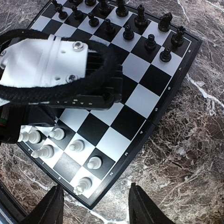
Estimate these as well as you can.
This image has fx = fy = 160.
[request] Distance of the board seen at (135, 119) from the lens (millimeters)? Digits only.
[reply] 193
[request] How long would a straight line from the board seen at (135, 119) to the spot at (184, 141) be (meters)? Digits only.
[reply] 0.074
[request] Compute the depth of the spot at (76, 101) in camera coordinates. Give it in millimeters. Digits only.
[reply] 95
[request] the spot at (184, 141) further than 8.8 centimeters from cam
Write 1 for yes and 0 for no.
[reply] 1
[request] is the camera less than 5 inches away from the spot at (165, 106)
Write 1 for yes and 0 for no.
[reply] 0
